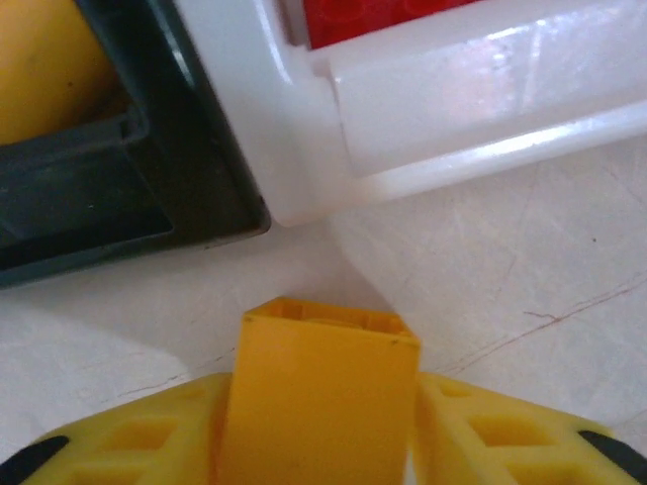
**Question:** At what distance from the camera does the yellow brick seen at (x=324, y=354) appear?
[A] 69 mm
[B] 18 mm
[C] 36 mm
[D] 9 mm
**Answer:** [A] 69 mm

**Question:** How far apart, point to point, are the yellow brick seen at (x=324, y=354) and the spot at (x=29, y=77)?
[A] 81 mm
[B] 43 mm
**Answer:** [A] 81 mm

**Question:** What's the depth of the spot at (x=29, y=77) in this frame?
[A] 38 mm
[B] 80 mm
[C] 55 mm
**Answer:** [B] 80 mm

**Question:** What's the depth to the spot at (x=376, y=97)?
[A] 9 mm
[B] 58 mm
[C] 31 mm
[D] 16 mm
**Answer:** [B] 58 mm

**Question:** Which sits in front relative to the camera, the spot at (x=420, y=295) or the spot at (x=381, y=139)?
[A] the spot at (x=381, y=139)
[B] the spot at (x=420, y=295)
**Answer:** [A] the spot at (x=381, y=139)

